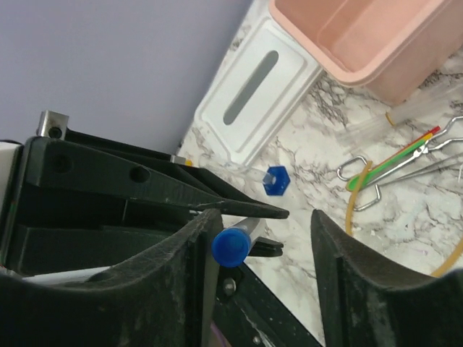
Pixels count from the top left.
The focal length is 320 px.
In this image, the pink plastic tub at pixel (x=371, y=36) sits on the gripper's right.
The axial distance from the jaws to the blue plastic cap at pixel (x=275, y=188) is 9.8 inches.
The lateral shift required before the jaws line up with the blue plastic cap at pixel (x=275, y=188) is 0.2 inches right.
